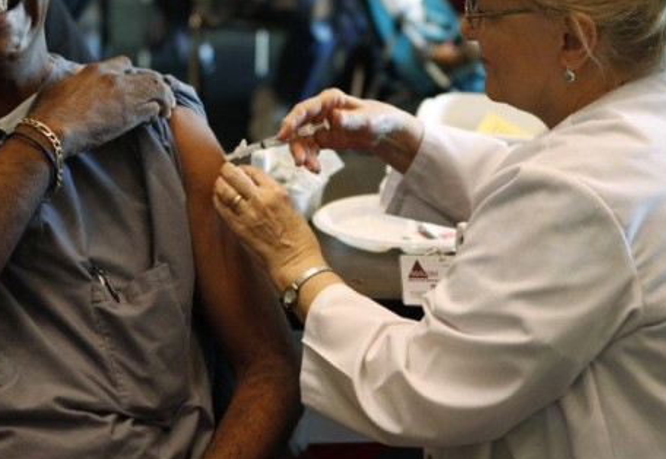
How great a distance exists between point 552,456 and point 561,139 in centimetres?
35

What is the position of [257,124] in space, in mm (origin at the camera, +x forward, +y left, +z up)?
(5169, 263, 365)

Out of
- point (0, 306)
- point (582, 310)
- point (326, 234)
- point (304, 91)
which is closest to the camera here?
point (582, 310)

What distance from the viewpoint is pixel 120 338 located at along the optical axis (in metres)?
1.89

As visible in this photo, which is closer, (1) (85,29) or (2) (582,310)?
(2) (582,310)

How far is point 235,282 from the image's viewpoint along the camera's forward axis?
1988 millimetres

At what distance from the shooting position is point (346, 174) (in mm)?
2631

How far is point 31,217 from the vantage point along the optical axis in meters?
1.82

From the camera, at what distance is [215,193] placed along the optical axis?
6.46 feet

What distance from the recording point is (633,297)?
1.58 meters

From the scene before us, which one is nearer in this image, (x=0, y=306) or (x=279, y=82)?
(x=0, y=306)

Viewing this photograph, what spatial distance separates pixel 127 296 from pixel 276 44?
4.89m

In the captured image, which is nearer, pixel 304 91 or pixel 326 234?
pixel 326 234

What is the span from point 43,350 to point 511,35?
70cm

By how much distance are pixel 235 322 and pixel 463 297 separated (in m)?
0.46

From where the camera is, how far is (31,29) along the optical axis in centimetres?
196

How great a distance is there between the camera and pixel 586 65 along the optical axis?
171cm

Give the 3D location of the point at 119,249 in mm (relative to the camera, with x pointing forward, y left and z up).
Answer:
(1939, 281, -26)

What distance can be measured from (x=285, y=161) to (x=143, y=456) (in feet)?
2.23

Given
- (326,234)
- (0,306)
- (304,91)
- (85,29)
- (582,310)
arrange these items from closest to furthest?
(582,310)
(0,306)
(326,234)
(304,91)
(85,29)

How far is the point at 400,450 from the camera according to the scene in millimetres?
2296

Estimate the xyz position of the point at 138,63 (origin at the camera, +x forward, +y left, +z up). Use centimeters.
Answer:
(611, 81, 69)

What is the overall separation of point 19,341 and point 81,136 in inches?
10.6
